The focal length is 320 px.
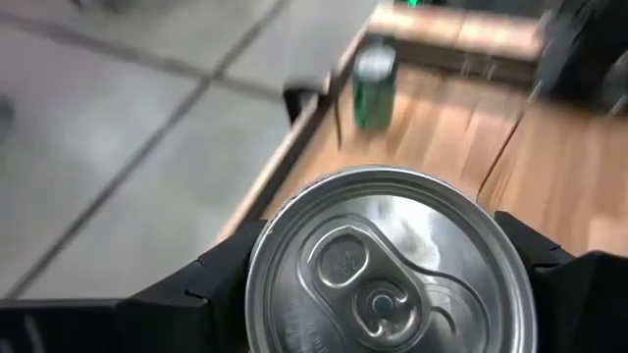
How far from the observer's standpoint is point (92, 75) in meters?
2.30

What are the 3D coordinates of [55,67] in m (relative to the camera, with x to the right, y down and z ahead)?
(-2.010, -0.865, 2.426)

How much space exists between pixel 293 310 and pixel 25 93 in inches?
122.91

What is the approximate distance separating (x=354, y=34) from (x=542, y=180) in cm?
188.7

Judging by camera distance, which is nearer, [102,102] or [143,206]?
[143,206]

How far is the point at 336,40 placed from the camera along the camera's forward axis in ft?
6.80

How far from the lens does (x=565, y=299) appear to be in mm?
63

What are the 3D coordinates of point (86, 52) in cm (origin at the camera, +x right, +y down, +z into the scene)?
(-181.0, -100.1, 248.3)

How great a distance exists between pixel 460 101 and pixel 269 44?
1.90 m

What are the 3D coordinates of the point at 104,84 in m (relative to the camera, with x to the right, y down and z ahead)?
(-1.490, -0.665, 2.218)

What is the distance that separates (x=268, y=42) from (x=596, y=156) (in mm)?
2091

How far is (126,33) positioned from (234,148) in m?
1.72

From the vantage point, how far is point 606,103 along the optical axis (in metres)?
0.48

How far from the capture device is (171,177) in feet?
5.47

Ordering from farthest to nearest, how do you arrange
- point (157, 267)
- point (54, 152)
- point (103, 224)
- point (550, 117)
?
point (54, 152) → point (103, 224) → point (157, 267) → point (550, 117)

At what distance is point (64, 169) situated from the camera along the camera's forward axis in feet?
5.98

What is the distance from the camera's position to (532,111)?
51.2 cm

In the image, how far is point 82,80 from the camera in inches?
89.89

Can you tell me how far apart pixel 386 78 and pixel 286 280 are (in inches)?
16.13

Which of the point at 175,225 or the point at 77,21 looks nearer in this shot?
the point at 175,225

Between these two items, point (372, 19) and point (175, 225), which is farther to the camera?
point (175, 225)

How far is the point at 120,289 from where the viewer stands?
1369 millimetres

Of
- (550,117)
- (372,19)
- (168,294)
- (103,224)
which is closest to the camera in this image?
(168,294)
